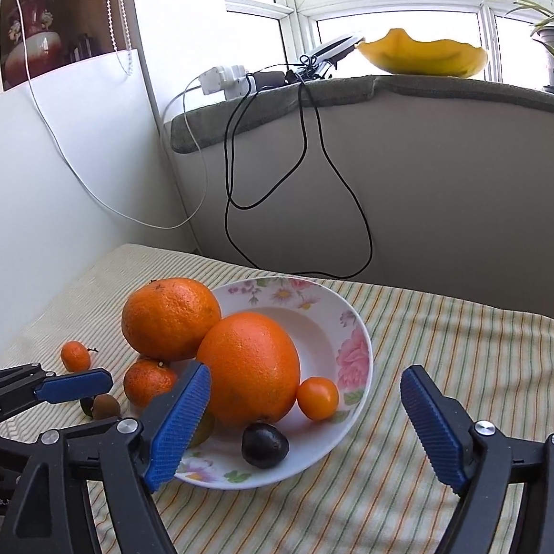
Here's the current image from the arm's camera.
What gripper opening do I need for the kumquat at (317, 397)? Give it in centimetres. around 2.3 cm
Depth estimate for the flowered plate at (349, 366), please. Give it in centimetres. around 17.9 cm
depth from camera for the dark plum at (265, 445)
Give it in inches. around 5.2 in
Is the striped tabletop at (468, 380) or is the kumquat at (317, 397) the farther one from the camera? the striped tabletop
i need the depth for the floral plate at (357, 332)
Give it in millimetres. around 192 mm
